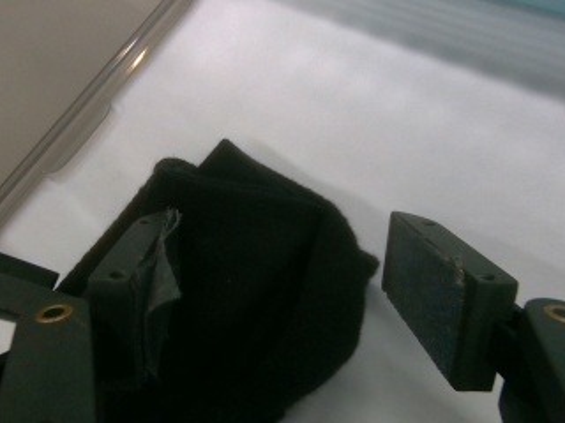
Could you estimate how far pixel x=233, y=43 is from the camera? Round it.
Approximately 17 cm
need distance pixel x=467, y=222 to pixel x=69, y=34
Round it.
Approximately 21 cm
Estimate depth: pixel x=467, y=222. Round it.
Approximately 13 cm
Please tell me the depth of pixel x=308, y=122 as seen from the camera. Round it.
Approximately 15 cm
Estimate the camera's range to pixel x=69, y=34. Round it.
Approximately 20 cm
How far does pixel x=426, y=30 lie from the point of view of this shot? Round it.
Approximately 16 cm
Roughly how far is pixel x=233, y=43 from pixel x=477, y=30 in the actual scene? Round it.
Approximately 10 cm
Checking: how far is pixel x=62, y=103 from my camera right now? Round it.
Approximately 18 cm
